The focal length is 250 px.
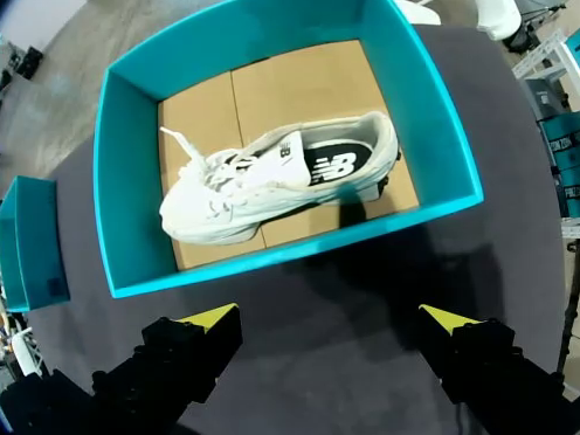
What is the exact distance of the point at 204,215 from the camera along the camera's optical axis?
252 mm

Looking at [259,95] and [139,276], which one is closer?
[139,276]

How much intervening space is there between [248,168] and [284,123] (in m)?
0.125

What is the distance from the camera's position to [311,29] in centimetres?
28.0

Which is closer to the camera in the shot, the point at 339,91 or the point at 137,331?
the point at 339,91

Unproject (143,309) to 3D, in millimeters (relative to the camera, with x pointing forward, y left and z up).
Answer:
(353, 262, -154)

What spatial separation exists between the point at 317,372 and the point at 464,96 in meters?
0.490

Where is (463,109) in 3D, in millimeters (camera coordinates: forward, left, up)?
(288, -265, 175)

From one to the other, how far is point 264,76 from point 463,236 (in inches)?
14.82

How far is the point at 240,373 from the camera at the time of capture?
324mm

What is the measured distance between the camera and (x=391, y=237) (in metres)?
0.300

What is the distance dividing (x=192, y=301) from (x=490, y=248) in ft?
1.496

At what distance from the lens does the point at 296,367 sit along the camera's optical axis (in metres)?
0.312

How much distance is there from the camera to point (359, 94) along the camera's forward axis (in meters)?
0.308

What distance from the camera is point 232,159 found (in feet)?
0.822

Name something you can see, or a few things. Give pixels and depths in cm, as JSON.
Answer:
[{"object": "white shoe", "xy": [280, 183], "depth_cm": 20.6}]

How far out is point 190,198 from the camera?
25.4cm

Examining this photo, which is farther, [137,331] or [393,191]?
[137,331]
